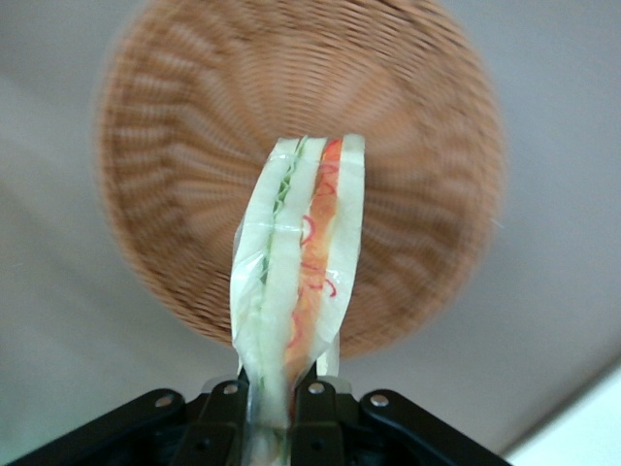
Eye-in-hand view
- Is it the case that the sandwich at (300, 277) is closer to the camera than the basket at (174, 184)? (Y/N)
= Y
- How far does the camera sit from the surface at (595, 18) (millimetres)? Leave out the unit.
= 250
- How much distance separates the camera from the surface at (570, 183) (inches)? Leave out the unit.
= 11.1
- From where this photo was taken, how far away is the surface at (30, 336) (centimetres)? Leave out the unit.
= 43.4
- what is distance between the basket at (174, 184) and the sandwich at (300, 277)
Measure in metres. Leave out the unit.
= 0.232
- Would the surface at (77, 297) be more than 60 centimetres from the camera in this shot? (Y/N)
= N
